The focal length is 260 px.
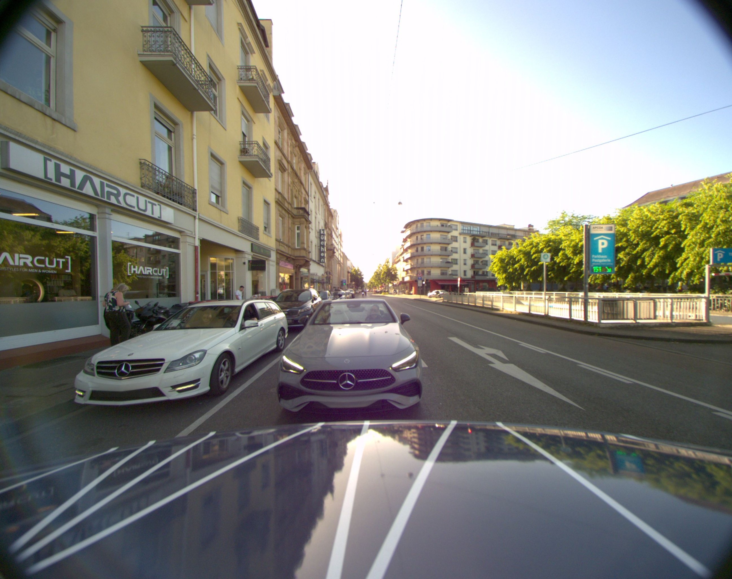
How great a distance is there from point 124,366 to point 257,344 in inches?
84.3

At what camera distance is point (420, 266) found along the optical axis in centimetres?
6086

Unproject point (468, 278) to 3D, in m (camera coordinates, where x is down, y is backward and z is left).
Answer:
(-3.45, -63.78, -25.19)

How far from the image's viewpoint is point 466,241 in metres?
65.3

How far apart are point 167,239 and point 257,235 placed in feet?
21.5

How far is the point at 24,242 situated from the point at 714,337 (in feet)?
74.7

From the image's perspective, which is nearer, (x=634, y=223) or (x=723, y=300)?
(x=723, y=300)

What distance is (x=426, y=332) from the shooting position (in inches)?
378

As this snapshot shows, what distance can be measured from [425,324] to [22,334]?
1167 cm

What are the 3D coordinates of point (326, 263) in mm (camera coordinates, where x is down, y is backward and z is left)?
(-4931, -44321, 7143)

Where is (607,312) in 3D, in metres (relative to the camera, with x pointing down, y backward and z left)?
(0.74, -9.52, -8.88)

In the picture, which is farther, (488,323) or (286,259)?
(286,259)

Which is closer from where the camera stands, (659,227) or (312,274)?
(659,227)

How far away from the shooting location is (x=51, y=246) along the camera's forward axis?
9.77 meters

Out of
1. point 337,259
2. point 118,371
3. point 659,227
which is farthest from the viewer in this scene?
point 337,259

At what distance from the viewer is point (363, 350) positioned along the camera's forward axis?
334 cm

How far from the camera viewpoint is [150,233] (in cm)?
829

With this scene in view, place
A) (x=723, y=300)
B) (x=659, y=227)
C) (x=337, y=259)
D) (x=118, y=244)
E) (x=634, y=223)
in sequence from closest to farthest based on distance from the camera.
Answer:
(x=118, y=244) < (x=723, y=300) < (x=659, y=227) < (x=634, y=223) < (x=337, y=259)

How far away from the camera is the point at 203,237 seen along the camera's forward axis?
10.7 metres

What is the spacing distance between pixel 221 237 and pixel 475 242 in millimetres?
63426

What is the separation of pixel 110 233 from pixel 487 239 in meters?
74.0

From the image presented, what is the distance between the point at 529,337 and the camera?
8.75 metres

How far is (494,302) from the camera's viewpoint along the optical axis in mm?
17368
